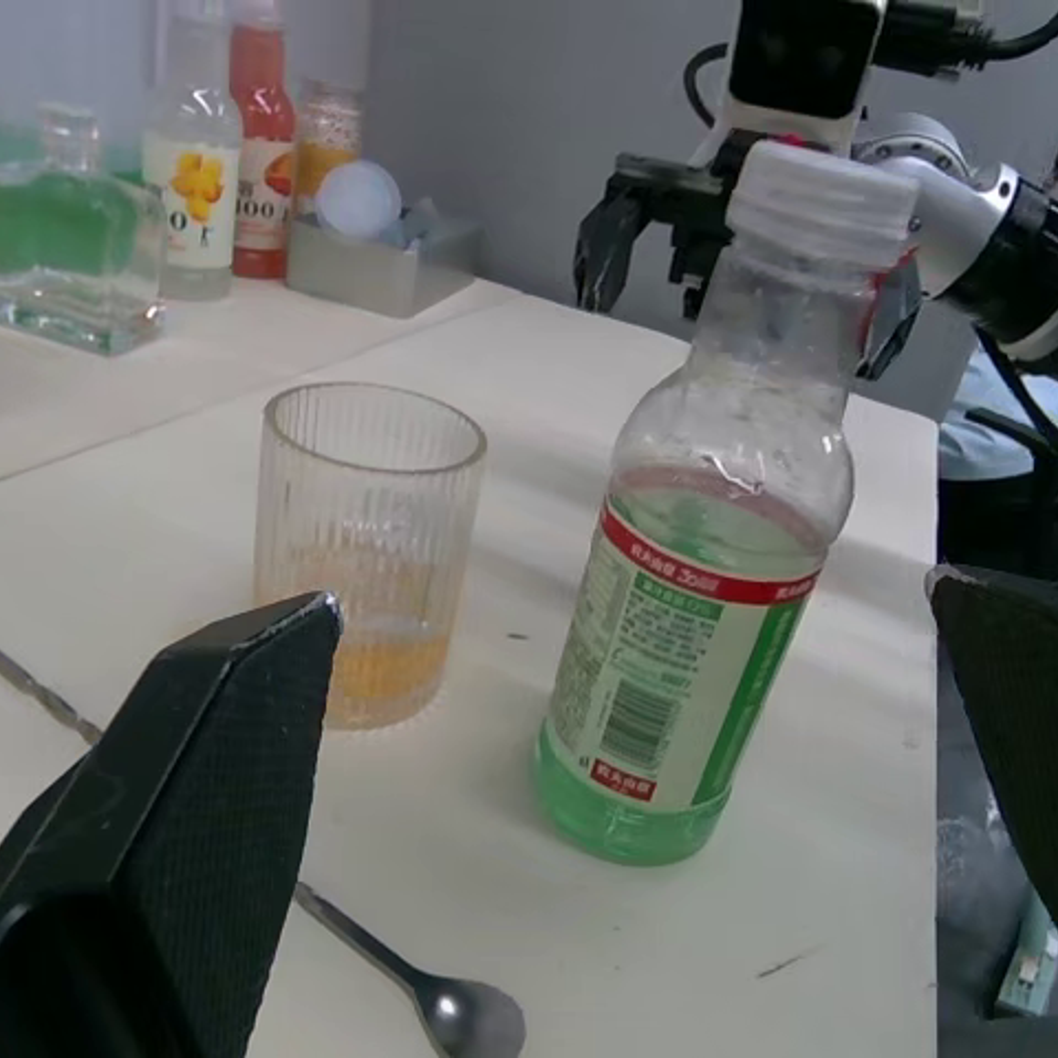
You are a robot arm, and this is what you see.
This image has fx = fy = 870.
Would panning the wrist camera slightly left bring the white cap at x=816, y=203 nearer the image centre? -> no
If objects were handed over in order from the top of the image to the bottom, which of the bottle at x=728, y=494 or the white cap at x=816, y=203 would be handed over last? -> the bottle
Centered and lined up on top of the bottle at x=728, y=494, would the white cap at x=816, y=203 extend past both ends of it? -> no
